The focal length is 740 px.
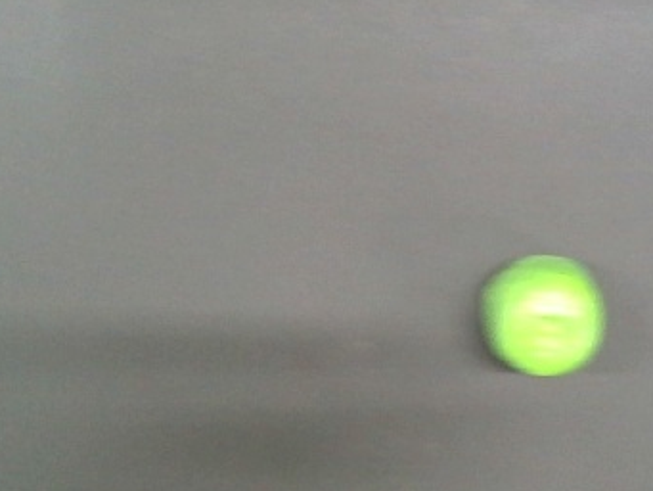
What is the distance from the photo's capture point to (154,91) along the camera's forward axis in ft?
1.672

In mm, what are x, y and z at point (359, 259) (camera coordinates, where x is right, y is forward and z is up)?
(23, 508, -10)

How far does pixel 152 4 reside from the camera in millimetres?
502

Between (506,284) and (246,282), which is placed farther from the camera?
(246,282)

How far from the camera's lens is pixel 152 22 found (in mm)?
504

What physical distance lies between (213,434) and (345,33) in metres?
0.292

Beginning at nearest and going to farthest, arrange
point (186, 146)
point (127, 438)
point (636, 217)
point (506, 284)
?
point (506, 284) → point (636, 217) → point (186, 146) → point (127, 438)

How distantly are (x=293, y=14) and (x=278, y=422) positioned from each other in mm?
278

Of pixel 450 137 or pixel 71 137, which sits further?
pixel 71 137

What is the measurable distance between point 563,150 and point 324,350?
0.697 feet

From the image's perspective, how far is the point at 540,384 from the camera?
50.4cm

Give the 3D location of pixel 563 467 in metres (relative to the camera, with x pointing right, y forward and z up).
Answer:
(0.170, 0.510, -0.159)

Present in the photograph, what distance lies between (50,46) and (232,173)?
0.142 meters

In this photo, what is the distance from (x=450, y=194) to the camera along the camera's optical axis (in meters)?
0.494

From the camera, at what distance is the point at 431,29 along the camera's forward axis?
0.481 meters

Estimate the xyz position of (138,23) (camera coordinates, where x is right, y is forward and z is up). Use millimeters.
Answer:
(-120, 505, 143)

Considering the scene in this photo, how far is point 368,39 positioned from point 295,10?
0.165 ft

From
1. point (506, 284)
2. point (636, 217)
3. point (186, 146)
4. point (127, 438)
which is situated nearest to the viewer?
point (506, 284)

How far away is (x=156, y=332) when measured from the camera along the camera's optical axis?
0.533 meters

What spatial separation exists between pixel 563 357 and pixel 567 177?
124 millimetres

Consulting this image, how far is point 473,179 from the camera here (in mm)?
490

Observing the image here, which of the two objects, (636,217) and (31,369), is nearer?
(636,217)

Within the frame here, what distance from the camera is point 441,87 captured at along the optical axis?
485mm
